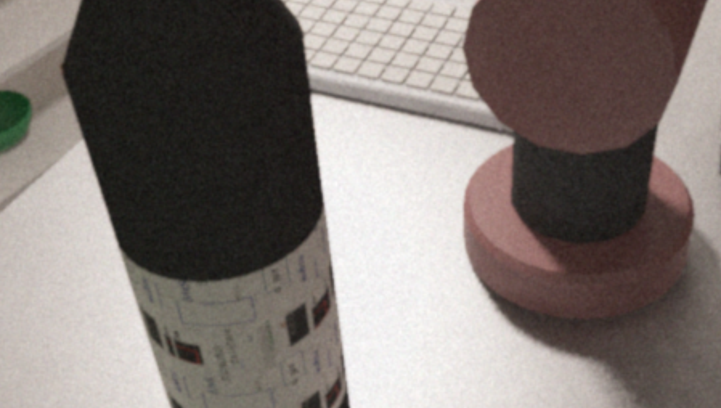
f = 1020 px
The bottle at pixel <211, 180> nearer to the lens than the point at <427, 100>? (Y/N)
Y
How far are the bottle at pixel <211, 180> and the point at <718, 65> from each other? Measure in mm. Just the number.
505
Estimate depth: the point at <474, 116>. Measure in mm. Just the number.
706
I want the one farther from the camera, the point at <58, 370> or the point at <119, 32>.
point at <58, 370>
